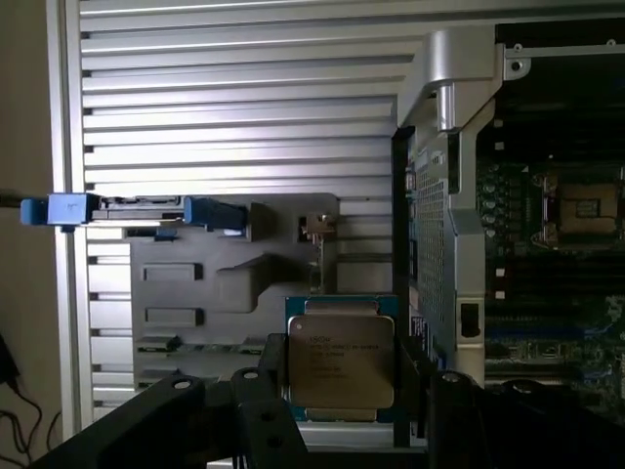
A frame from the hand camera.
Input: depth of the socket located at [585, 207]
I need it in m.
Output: ~0.354 m.
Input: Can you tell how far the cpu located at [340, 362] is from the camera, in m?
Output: ~0.135 m.
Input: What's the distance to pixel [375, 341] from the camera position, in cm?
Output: ~13.6 cm.
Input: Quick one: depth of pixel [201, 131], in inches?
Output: ~15.8 in.
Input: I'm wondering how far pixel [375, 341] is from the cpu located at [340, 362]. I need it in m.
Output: ~0.015 m.
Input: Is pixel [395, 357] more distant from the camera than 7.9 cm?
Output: Yep.
